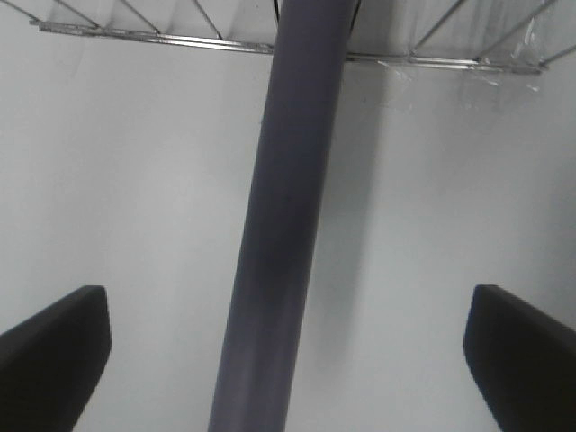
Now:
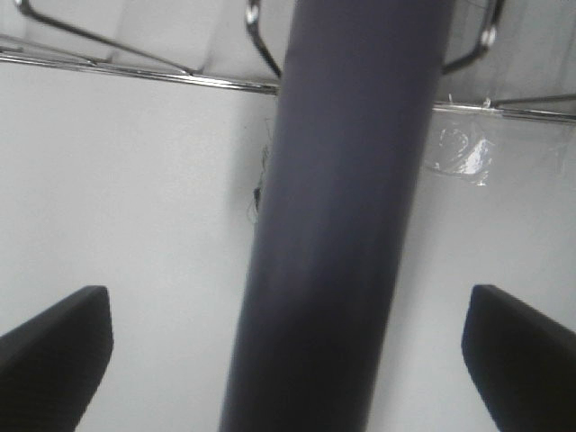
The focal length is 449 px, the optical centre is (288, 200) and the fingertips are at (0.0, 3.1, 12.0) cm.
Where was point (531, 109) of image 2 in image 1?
[436, 56]
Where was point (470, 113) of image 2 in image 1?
[397, 62]
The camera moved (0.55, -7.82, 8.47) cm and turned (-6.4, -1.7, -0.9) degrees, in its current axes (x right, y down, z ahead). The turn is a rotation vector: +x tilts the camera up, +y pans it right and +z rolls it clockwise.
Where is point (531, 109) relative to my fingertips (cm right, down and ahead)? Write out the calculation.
Match in image 1: (436, 56)
Lens distortion: small
Without the rotation = (436, 56) rotated by (6.4, 1.7, 0.9) degrees = (461, -1)
Disparity in y = -1 - 109 = -110 px
Pixels from centre = -1 - 200 = -201 px
Depth = (focal length * move down - pixels from centre * move ahead) / disparity = (449 * (-7.82) - (-201) * 8.47) / (-110) = (-3511.18 - (-1702.47)) / (-110) = -1808.71 / (-110) = 16.4 cm
Right of the camera = (x - centre x) * depth / focal length = (531 - 288) * 16.4 / 449 = 8.9 cm
Down from the camera = (y - centre y) * depth / focal length = (109 - 200) * 16.4 / 449 = -3.3 cm
Offset = (right, down, depth) - fingertips = (8.9, -3.3, 16.4) - (0.0, 3.1, 12.0) = (8.9, -6.4, 4.4) cm
Is that point where the fingertips would close? no
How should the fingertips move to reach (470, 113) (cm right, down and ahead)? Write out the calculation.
Match in image 1: (397, 62)
Lens distortion: small
Without the rotation = (397, 62) rotated by (6.4, 1.7, 0.9) degrees = (419, 5)
Disparity in y = 5 - 113 = -108 px
Pixels from centre = 5 - 200 = -195 px
Depth = (focal length * move down - pixels from centre * move ahead) / disparity = (449 * (-7.82) - (-195) * 8.47) / (-108) = (-3511.18 - (-1651.65)) / (-108) = -1859.53 / (-108) = 17.2 cm
Right of the camera = (x - centre x) * depth / focal length = (470 - 288) * 17.2 / 449 = 7.0 cm
Down from the camera = (y - centre y) * depth / focal length = (113 - 200) * 17.2 / 449 = -3.3 cm
Offset = (right, down, depth) - fingertips = (7.0, -3.3, 17.2) - (0.0, 3.1, 12.0) = (7.0, -6.4, 5.2) cm
Is that point where the fingertips would close? no
